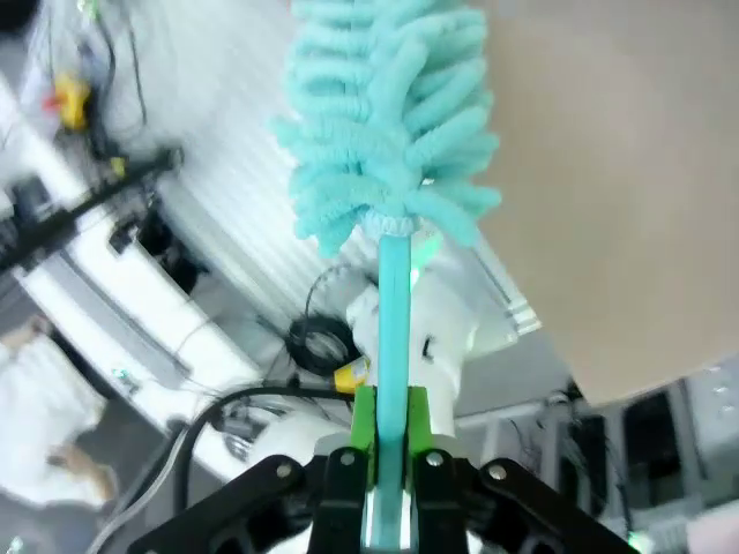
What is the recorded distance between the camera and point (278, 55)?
479 millimetres

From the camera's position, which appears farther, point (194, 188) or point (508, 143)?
point (194, 188)

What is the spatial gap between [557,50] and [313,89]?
0.883 feet

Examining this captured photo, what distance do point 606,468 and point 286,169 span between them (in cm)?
144.8

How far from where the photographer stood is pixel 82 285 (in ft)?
2.454

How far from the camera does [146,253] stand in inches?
26.82

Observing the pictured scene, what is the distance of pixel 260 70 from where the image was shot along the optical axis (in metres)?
0.499

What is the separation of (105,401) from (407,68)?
4.985 feet

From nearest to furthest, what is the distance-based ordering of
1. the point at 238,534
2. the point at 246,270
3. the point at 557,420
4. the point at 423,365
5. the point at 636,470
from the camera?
the point at 238,534, the point at 423,365, the point at 246,270, the point at 636,470, the point at 557,420

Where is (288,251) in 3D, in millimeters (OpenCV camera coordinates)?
(-132, -59, 672)

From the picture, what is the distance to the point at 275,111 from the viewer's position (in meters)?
0.529

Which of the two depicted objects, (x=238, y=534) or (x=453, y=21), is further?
(x=453, y=21)

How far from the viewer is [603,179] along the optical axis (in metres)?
0.324

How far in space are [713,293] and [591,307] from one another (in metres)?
0.146

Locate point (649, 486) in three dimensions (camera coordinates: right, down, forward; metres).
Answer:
(0.996, 0.706, 1.116)

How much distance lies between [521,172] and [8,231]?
0.868 meters

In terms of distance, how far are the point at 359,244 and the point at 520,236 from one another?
0.283m

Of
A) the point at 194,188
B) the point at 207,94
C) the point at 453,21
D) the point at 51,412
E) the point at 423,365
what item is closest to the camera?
the point at 453,21

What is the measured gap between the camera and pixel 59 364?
43.24 inches

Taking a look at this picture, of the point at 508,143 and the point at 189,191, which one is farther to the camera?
the point at 189,191

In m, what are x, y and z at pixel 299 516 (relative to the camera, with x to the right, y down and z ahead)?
(-0.018, 0.061, 0.098)

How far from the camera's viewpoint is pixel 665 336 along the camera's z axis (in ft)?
1.270

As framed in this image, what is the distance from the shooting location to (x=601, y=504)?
1.181 meters
